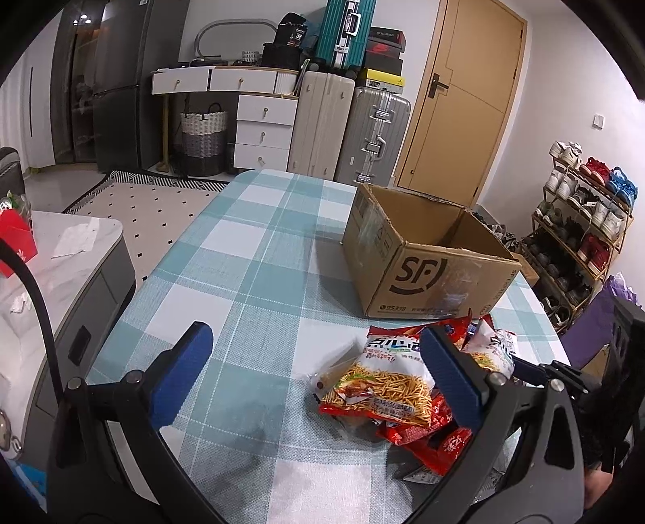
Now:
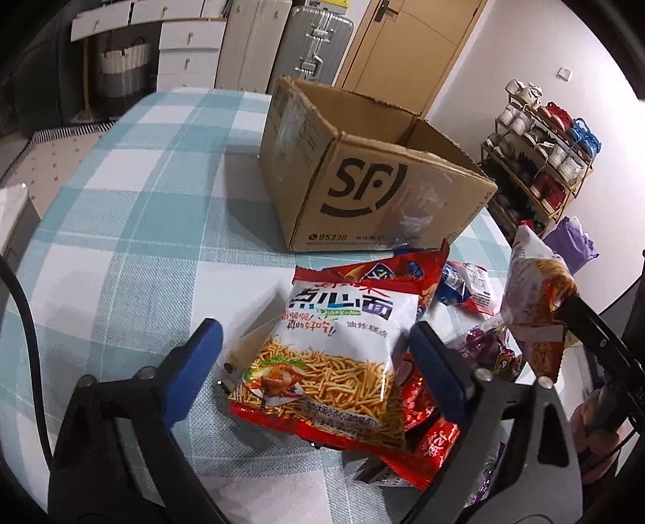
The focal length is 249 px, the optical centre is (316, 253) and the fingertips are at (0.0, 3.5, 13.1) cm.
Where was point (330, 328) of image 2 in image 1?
[391, 358]
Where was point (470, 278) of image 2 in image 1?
[499, 340]
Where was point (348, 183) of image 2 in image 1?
[408, 272]
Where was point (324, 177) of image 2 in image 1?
[393, 269]
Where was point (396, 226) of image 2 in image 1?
[441, 301]
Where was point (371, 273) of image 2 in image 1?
[420, 332]
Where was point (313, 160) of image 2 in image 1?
[387, 257]
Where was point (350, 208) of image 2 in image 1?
[408, 288]
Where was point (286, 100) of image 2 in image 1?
[366, 206]
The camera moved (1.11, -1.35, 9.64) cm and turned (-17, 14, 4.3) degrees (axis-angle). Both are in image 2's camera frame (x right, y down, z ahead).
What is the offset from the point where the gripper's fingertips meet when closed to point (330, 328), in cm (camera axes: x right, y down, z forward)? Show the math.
Same point in image 1: (391, 358)
Lens distortion: too large to triangulate
Depth ≈ 12.6 cm
Right of the camera = (x - centre x) × depth / focal length = (330 - 316) × 12.6 / 249 = 0.7 cm
Down from the camera = (y - centre y) × depth / focal length = (328 - 253) × 12.6 / 249 = 3.8 cm
Offset = (right, down, depth) - fingertips = (0.7, 3.8, 12.6) - (0.0, 3.5, 13.1) = (0.7, 0.3, -0.5) cm
Between the fingers? yes
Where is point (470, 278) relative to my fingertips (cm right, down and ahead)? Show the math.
Same point in image 1: (499, 340)
Lens distortion: too large to triangulate
Depth ≈ 24.5 cm
Right of the camera ≈ 17.8 cm
Down from the camera ≈ 2.9 cm
Offset = (right, down, depth) - fingertips = (17.8, 2.9, 24.5) - (0.0, 3.5, 13.1) = (17.8, -0.6, 11.4) cm
Between the fingers? no
